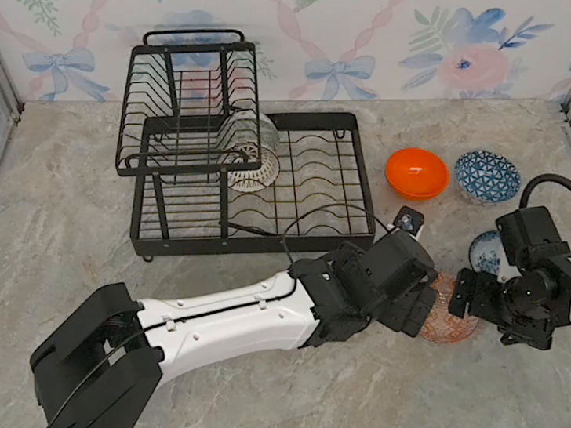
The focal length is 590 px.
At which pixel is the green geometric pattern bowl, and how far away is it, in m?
(265, 131), 1.096 m
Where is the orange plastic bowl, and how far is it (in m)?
(412, 174), 1.080 m
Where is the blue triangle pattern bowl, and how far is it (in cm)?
(481, 176), 109.3 cm
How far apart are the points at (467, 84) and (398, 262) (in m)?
0.734
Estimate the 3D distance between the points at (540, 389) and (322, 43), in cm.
70.2
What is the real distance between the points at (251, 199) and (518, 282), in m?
0.494
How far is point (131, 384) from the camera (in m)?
0.438
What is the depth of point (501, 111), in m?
1.215
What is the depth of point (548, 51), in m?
1.151
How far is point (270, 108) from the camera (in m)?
1.222
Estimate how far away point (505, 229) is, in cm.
72.6
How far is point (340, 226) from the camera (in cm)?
103.5
